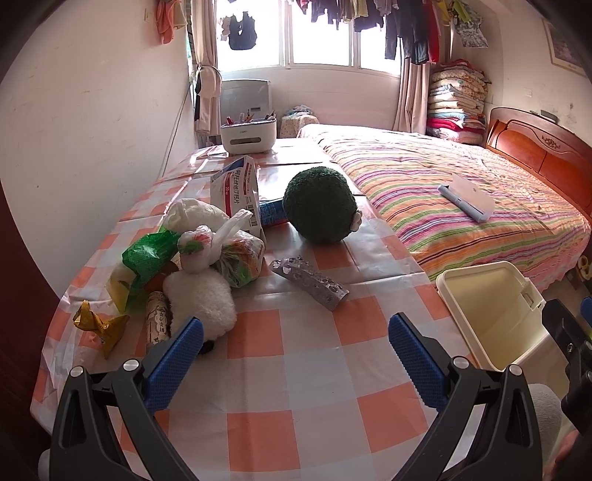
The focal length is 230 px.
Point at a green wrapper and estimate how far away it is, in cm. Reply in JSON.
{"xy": [148, 255], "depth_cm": 22.0}
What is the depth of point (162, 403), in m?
0.06
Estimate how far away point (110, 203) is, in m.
0.56
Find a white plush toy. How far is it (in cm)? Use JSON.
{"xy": [201, 303], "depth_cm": 19.3}
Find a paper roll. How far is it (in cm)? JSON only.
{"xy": [157, 322], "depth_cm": 19.3}
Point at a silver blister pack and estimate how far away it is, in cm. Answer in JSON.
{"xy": [309, 282], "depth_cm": 25.6}
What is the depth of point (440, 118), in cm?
190.0
